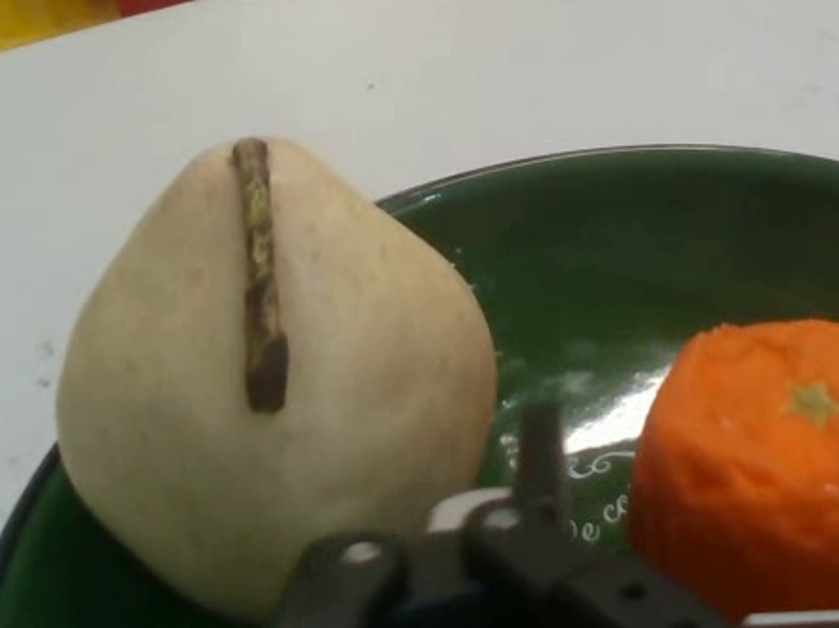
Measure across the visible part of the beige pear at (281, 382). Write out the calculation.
Actual size ≈ 7.3 cm
Endpoints: (143, 560), (403, 228)
Size in the image = √((403 − 143)² + (560 − 228)²) = 422 px
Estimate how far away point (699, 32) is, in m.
0.418
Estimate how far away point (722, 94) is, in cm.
38.0
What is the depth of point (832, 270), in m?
0.271
